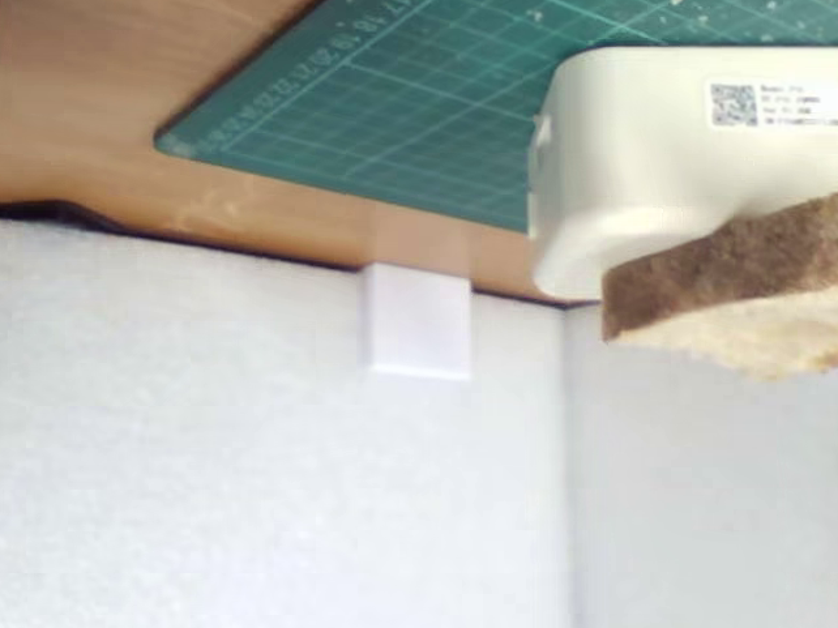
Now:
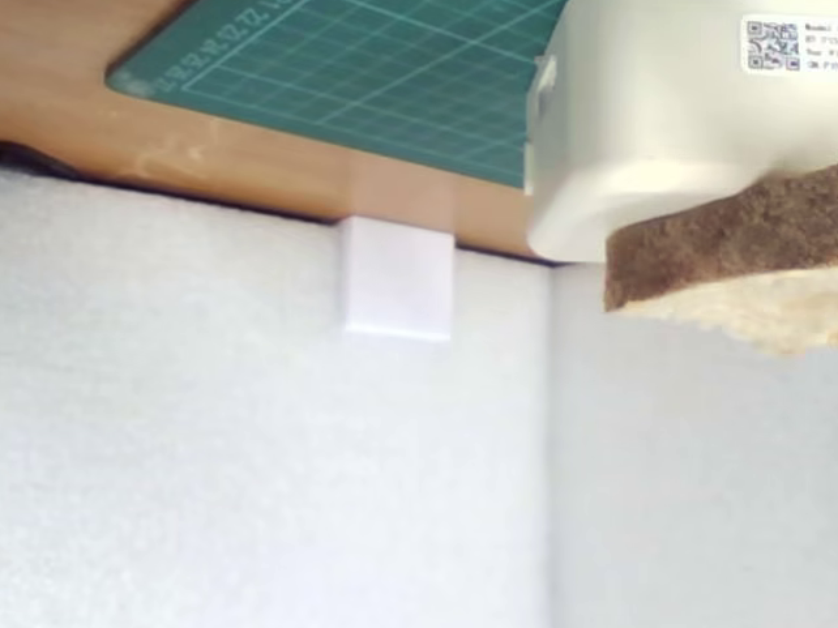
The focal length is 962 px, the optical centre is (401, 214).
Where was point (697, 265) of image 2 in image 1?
[679, 297]
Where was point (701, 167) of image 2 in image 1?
[678, 211]
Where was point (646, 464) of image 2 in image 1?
[661, 495]
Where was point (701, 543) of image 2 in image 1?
[715, 570]
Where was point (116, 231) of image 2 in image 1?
[160, 281]
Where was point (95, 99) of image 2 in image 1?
[144, 161]
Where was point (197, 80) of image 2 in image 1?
[235, 142]
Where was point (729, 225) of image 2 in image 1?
[703, 261]
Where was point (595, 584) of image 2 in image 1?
[616, 613]
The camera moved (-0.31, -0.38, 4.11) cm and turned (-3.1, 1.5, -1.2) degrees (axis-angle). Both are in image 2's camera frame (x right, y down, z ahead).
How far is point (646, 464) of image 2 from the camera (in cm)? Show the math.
Same point in image 1: (661, 495)
Lens distortion: small
With the camera's turn undone = (661, 495) rotated by (3.1, -1.5, 1.2) degrees = (625, 443)
Disparity in x = 625 - 646 = -21 px
Pixels from centre = 625 - 401 = 224 px
Depth = (focal length * move right - pixels from centre * move ahead) / disparity = (962 * (-0.31) - 224 * 4.11) / (-21) = (-298.22 - 920.64) / (-21) = -1218.86 / (-21) = 58.0 cm
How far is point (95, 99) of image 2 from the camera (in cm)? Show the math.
Same point in image 1: (144, 161)
Lens distortion: small
With the camera's turn undone = (144, 161) rotated by (3.1, -1.5, 1.2) degrees = (117, 102)
Disparity in x = 117 - 95 = 22 px
Pixels from centre = 117 - 401 = -284 px
Depth = (focal length * move right - pixels from centre * move ahead) / disparity = (962 * (-0.31) - (-284) * 4.11) / 22 = (-298.22 - (-1167.24)) / 22 = 869.02 / 22 = 39.5 cm
